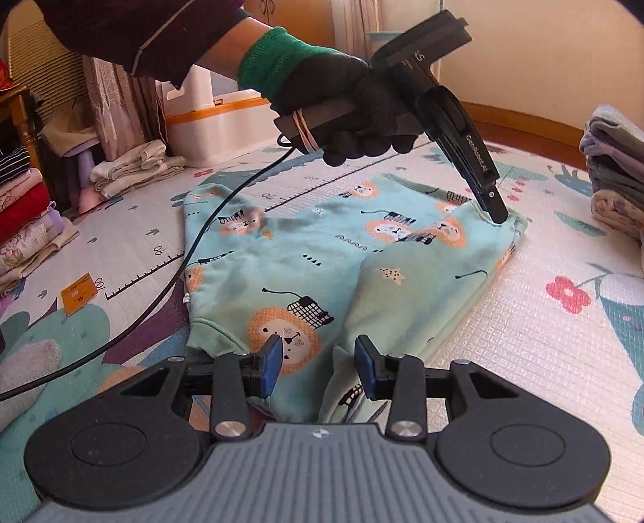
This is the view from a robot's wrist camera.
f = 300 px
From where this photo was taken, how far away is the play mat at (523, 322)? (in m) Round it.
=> 0.22 meters
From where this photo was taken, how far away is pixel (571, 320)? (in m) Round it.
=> 0.21 meters
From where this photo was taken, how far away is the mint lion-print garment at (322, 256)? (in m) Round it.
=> 0.32 meters
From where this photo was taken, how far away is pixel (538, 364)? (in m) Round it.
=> 0.18 meters
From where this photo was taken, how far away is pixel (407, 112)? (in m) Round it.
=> 0.22 meters
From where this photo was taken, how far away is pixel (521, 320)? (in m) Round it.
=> 0.22 meters
